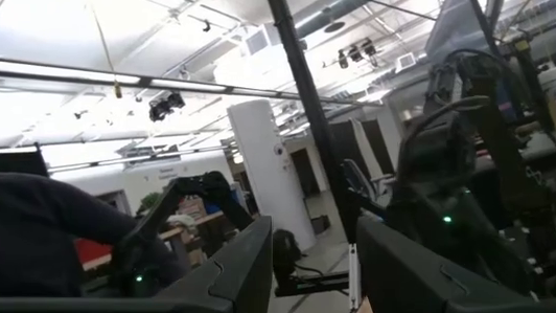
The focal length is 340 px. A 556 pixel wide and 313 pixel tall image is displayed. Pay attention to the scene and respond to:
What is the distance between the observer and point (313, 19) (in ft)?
11.687

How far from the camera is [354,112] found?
16.203ft

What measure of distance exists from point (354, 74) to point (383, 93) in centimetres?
48.8

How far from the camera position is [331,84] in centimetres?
495.9

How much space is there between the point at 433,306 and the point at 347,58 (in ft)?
16.994

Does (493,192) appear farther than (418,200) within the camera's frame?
Yes

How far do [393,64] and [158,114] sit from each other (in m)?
3.430

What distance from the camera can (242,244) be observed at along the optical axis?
0.083 m

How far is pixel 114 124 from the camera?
15.643 feet

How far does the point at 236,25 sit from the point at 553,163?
3608mm

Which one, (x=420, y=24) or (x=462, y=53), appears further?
(x=420, y=24)

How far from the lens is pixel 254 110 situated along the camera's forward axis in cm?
433.1

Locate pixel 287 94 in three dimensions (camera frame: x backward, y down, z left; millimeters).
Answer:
(-4835, -866, -141)

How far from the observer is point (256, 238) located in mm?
88

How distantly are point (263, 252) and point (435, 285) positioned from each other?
4.0 centimetres

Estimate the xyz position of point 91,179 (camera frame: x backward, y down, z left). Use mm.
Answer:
(-4673, 318, 2564)

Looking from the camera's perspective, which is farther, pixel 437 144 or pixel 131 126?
pixel 131 126

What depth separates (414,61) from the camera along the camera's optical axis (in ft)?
15.958

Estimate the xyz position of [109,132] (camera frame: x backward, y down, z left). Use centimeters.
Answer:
(-475.1, -33.2, 234.5)

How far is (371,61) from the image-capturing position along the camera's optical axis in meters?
4.917

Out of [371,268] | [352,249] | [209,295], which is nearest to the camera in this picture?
[209,295]

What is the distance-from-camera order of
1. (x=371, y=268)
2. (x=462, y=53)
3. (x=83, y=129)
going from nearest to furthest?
(x=371, y=268), (x=462, y=53), (x=83, y=129)

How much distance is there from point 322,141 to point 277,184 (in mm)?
3499
